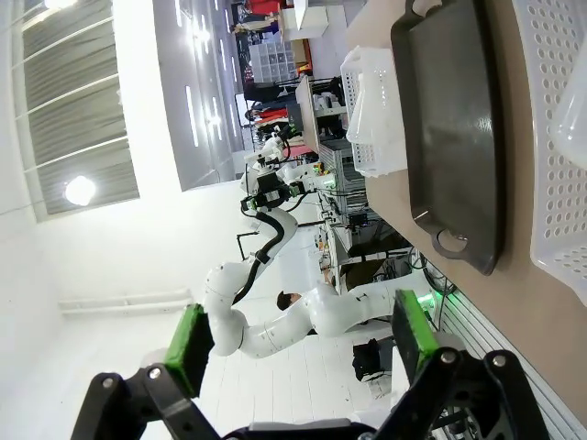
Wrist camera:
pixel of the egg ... egg not visible
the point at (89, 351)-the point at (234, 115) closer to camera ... the point at (89, 351)
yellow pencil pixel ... not in the image
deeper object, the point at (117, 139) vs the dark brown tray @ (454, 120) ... the point at (117, 139)
